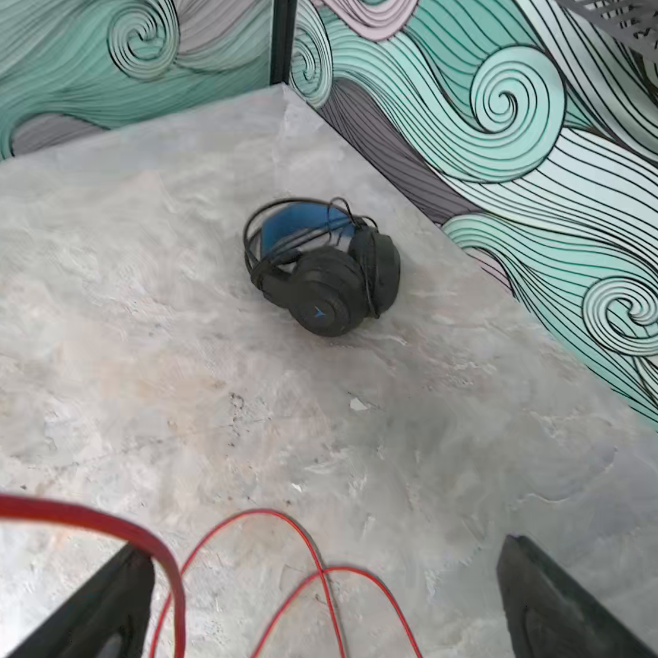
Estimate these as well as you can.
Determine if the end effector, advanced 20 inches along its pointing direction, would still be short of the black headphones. no
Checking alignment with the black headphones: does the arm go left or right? right
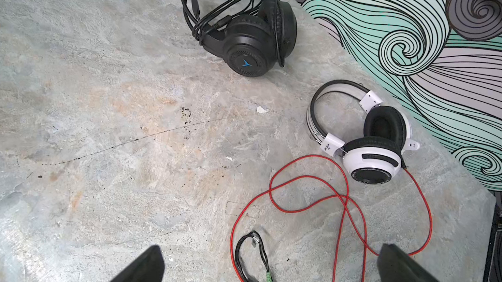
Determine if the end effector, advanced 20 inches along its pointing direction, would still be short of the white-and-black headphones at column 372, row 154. no
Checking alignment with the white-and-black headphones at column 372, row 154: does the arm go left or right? right
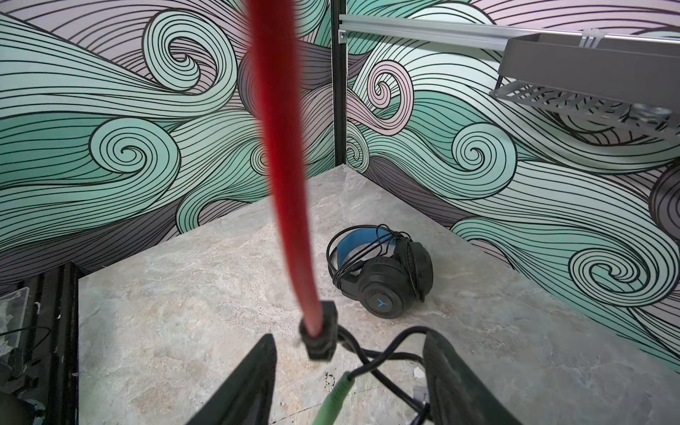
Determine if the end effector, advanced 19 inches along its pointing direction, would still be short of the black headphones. no
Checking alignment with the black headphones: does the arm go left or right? right
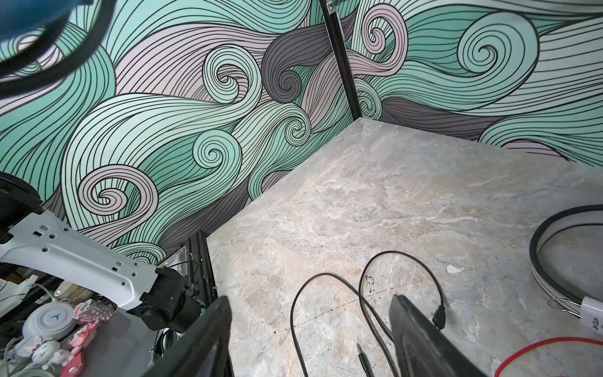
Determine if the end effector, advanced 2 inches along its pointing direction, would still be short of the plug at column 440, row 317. yes
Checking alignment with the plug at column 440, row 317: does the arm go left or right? right
